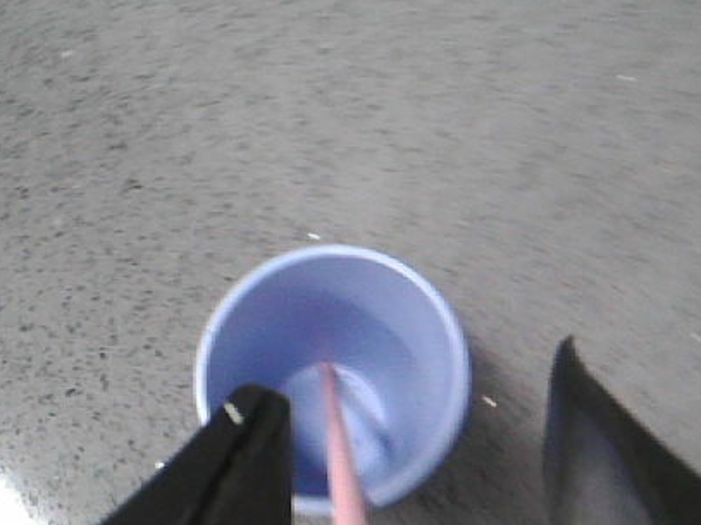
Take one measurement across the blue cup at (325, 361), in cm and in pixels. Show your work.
Actual span ~ 7.8 cm
Opposite edges: (240, 280), (436, 466)
Span in the image = sqrt((436 - 240)**2 + (466 - 280)**2) = 270 px
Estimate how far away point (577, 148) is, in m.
0.41
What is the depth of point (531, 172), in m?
0.40
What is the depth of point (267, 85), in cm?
40.0
